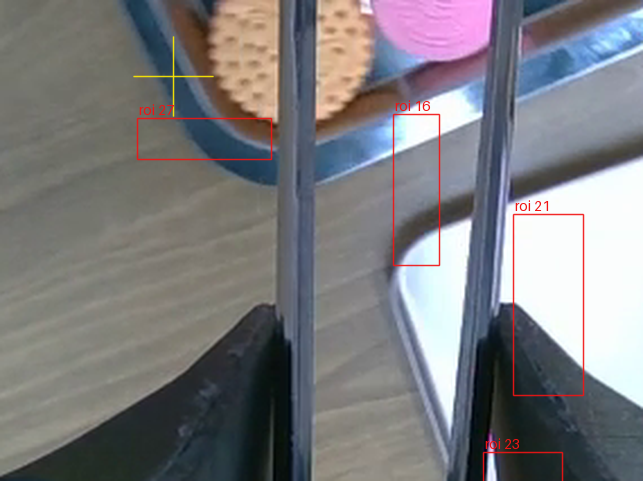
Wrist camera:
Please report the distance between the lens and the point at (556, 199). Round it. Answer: 28 centimeters.
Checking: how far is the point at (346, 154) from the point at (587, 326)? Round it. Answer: 10 centimeters.
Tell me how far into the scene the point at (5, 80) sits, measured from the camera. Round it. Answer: 28 centimeters.
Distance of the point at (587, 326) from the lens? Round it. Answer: 29 centimeters.
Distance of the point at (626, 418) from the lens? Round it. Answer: 9 centimeters.
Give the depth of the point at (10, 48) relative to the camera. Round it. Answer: 28 centimeters.
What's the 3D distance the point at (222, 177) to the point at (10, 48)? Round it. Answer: 8 centimeters.
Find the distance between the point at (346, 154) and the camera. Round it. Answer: 27 centimeters.
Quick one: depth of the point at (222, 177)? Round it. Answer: 29 centimeters.
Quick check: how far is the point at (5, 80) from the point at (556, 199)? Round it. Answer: 18 centimeters.
